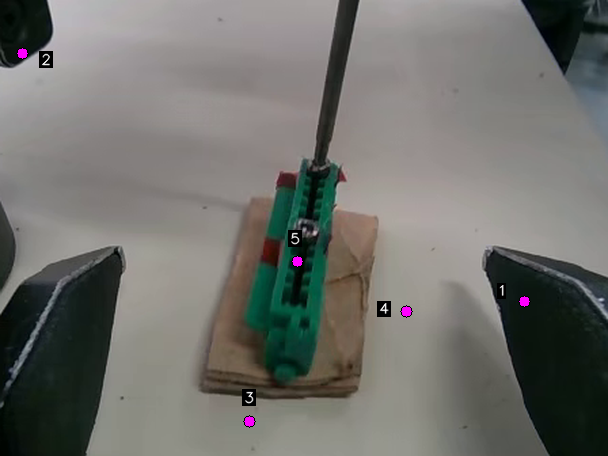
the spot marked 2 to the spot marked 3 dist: 0.068 m
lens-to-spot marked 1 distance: 0.090 m
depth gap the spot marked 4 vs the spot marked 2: 0.041 m
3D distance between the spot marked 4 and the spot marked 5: 0.028 m
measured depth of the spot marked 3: 0.093 m
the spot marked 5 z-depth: 0.099 m
